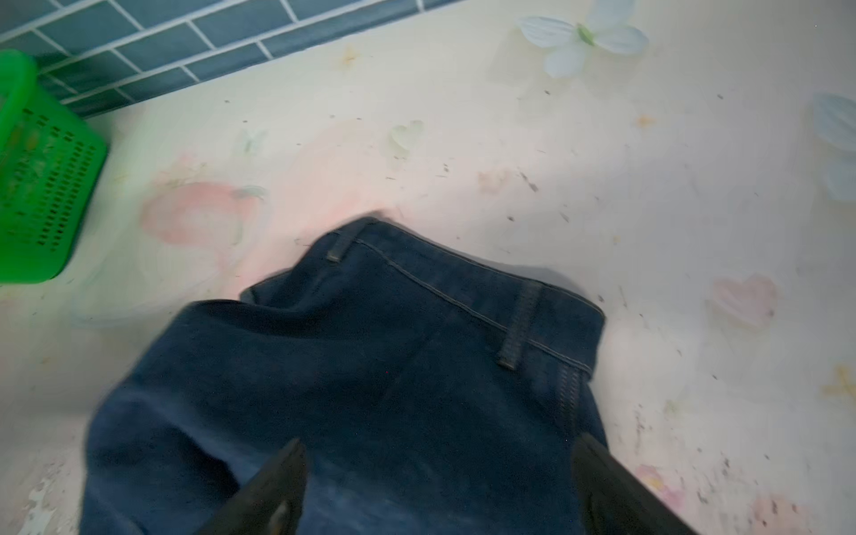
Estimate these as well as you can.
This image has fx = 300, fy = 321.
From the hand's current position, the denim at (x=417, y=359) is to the left.
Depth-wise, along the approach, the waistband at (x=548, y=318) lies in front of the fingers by 4.6 inches.
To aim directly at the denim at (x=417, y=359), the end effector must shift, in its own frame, down.
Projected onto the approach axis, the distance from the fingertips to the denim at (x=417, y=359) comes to 3.8 inches.
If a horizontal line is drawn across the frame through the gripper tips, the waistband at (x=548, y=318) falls above it.
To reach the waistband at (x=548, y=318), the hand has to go right.
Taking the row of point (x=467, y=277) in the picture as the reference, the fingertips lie below it.
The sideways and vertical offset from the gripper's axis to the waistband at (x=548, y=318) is 3.2 inches right and 1.3 inches down.
